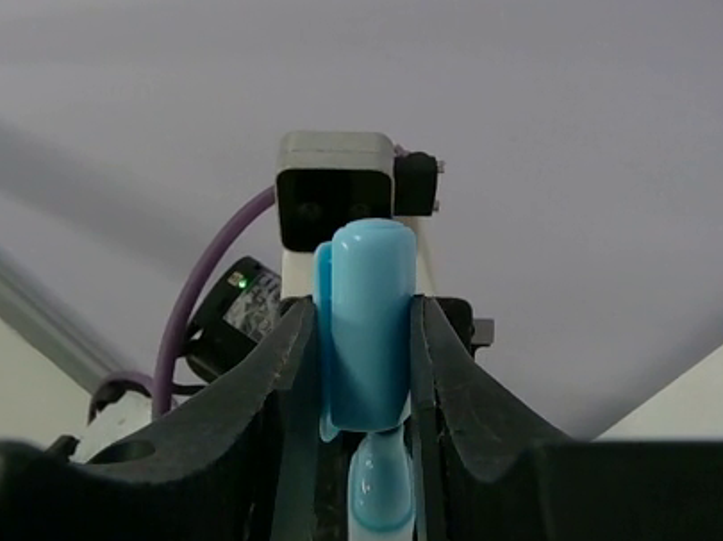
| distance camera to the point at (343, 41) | 64.2 centimeters |
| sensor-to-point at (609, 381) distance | 73.2 centimeters |
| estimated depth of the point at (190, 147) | 71.3 centimeters |
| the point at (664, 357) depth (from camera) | 70.9 centimeters |
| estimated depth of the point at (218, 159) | 71.4 centimeters |
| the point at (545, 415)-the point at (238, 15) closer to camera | the point at (238, 15) |
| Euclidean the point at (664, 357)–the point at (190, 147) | 52.6 centimeters |
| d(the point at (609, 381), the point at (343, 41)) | 43.6 centimeters |
